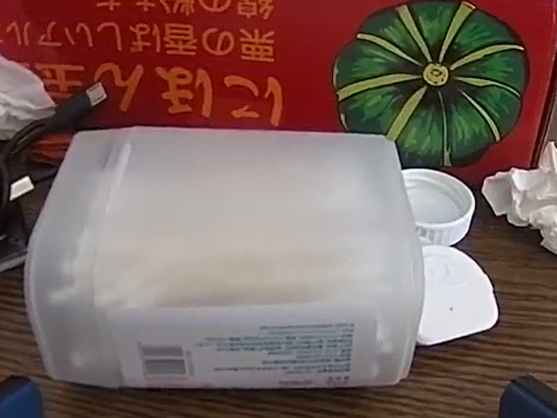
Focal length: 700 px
**Question:** Let's figure out how wide the translucent cotton-swab box is. Roughly is fine.
**Answer:** 8cm.

